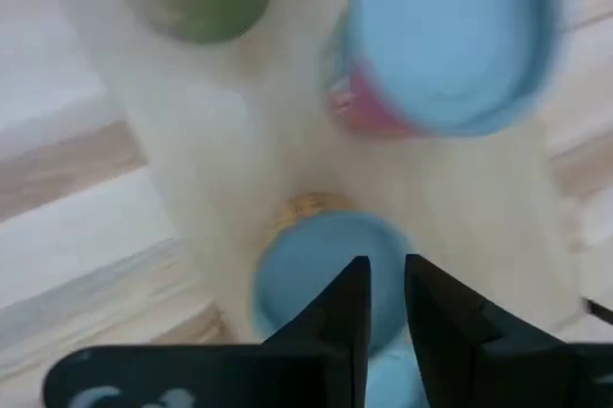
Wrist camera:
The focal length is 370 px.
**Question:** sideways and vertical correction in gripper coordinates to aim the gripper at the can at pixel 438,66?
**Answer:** The gripper should go 0.015 m to the right and 0.058 m up.

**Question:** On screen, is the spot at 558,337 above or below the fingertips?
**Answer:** The spot at 558,337 appears below the fingertips in the picture.

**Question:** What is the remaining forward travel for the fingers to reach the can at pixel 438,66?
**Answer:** Roughly 0.018 m ahead of the tips.

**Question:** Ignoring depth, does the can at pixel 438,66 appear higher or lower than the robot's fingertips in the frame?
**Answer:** The can at pixel 438,66 is higher in the frame.

